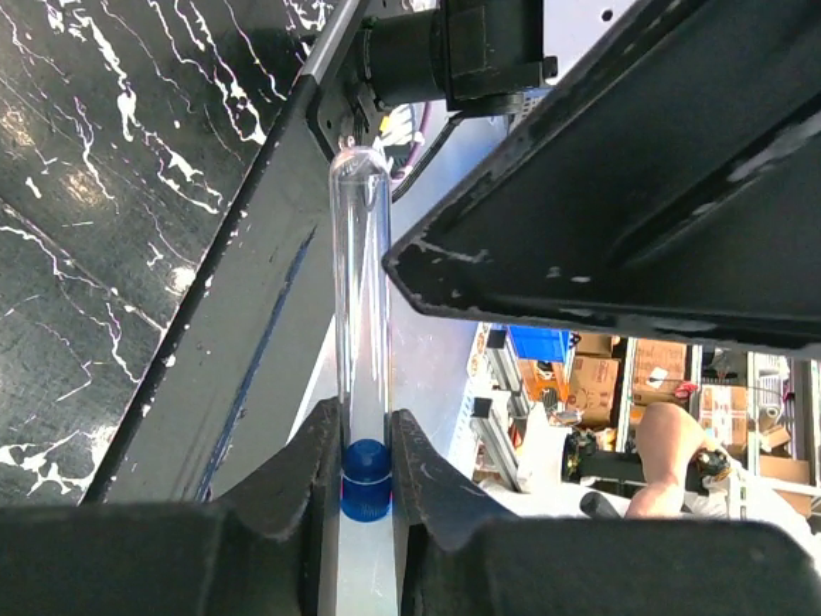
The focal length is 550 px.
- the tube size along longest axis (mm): 81
